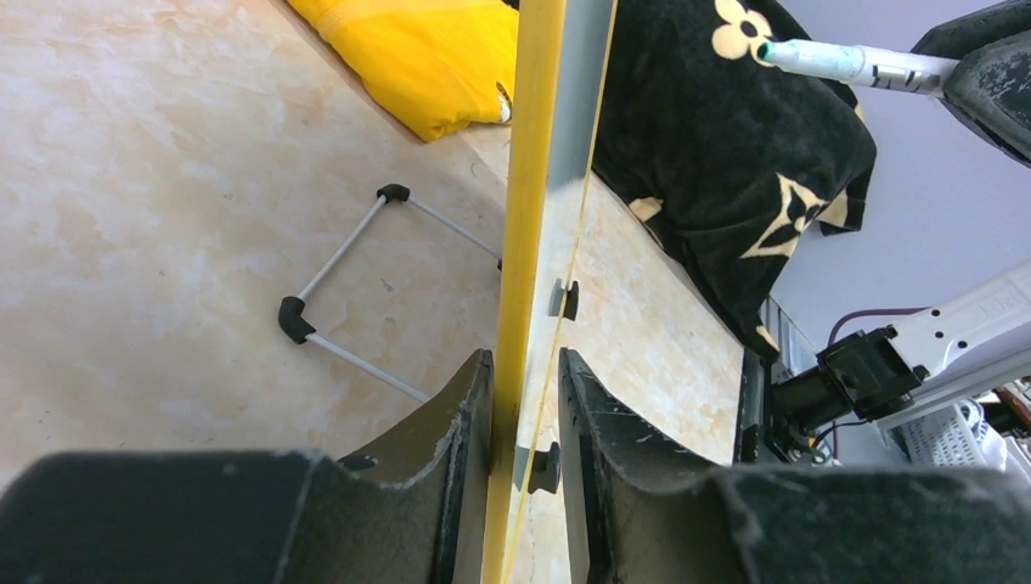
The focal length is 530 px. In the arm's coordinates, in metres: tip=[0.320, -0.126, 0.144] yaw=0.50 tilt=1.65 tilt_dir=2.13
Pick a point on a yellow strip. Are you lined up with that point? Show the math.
Yellow strip: pixel (539, 49)
Where the gripper would land, going straight down: (340, 520)
Gap right in the picture ~ -0.050 m (measured in the arm's xy plane; from this camera angle, the point appears right of the landing spot)
Gap up in the picture ~ -0.009 m (measured in the arm's xy plane; from this camera angle, the point appears above the landing spot)
Picture right, in the arm's axes = (cos(yaw), sin(yaw)) = (cos(0.50), sin(0.50)) = (0.878, 0.479)
Picture up, in the arm's axes = (-sin(yaw), cos(yaw)) = (-0.479, 0.878)
Move = gap right * picture right + gap up * picture up = -0.050 * (0.878, 0.479) + (-0.009) * (-0.479, 0.878) = (-0.040, -0.032) m
Target = tip + move = (0.320, -0.126) + (-0.040, -0.032) = (0.280, -0.158) m
Length of the move = sqrt((-0.040)**2 + (-0.032)**2) = 0.051 m
Lined up (within 0.02 m)? 0.051 >= 0.02, so no
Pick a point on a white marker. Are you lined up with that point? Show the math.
White marker: pixel (857, 66)
Where the gripper would land, going straight down: (340, 520)
Gap right in the picture ~ 0.038 m
Gap up in the picture ~ 0.053 m
Picture right, in the arm's axes = (cos(yaw), sin(yaw)) = (cos(0.50), sin(0.50)) = (0.878, 0.479)
Picture up, in the arm's axes = (-sin(yaw), cos(yaw)) = (-0.479, 0.878)
Move = gap right * picture right + gap up * picture up = 0.038 * (0.878, 0.479) + 0.053 * (-0.479, 0.878) = (0.008, 0.065) m
Target = tip + move = (0.320, -0.126) + (0.008, 0.065) = (0.328, -0.061) m
Length of the move = sqrt(0.008**2 + 0.065**2) = 0.065 m
Lined up (within 0.02 m)? 0.065 >= 0.02, so no
